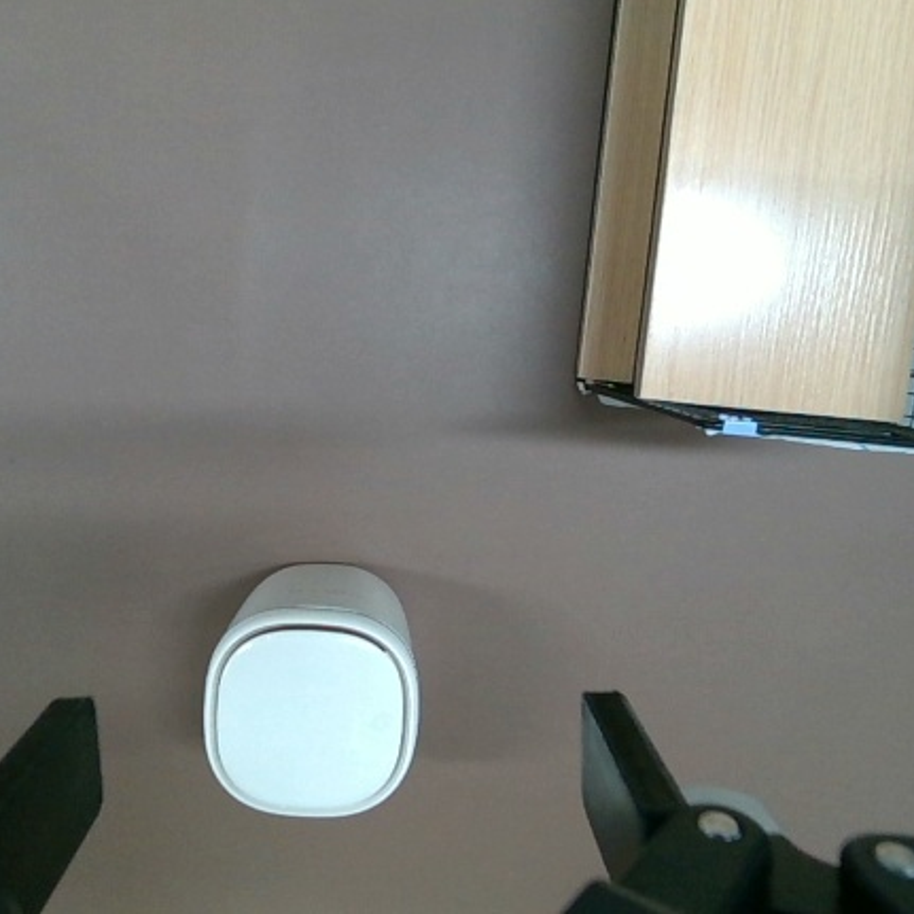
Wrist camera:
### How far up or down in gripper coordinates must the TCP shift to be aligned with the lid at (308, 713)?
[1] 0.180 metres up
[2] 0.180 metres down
[2] 0.180 metres down

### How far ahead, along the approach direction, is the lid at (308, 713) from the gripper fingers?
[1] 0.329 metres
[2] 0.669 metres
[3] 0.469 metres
[1] 0.329 metres

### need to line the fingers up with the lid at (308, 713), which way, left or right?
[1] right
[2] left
[2] left

